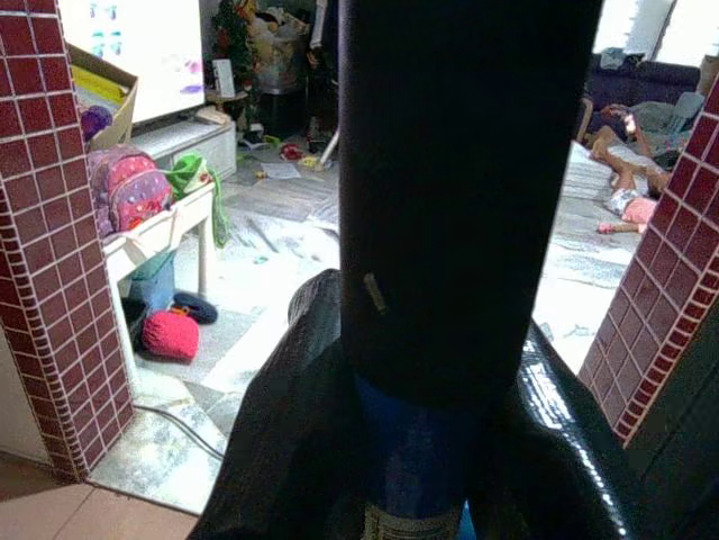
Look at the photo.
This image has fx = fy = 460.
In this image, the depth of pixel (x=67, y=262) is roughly 75.4 centimetres.
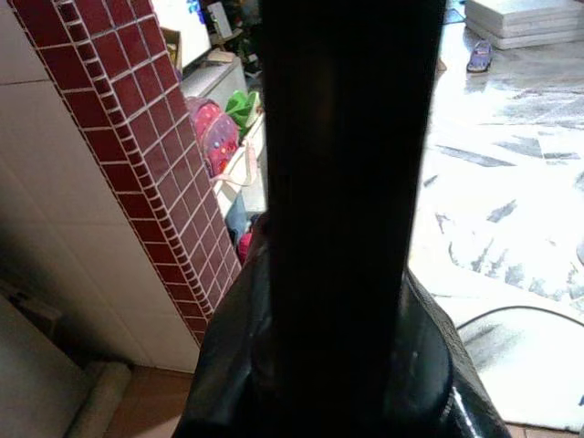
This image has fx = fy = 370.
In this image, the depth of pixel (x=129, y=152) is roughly 50.9 centimetres.
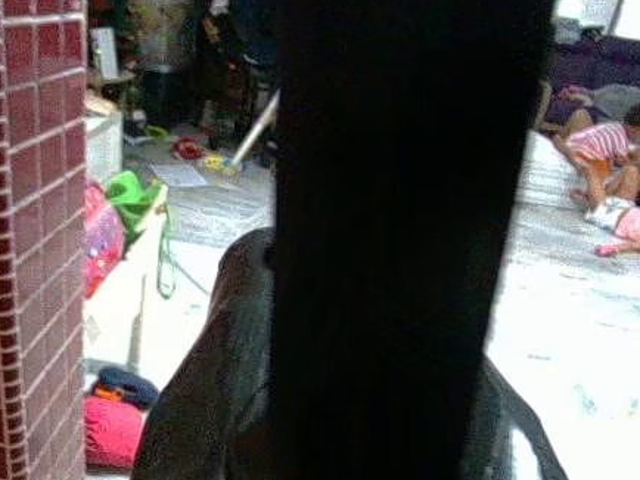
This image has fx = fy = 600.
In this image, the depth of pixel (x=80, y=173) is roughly 62.5 centimetres.
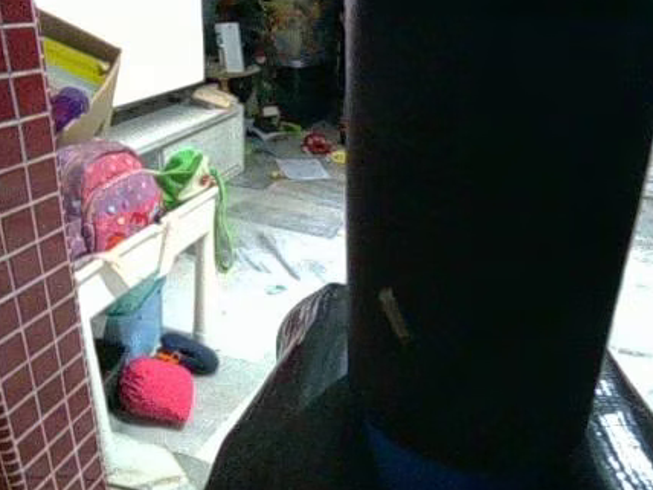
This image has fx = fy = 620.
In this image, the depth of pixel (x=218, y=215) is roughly 132.8 centimetres.
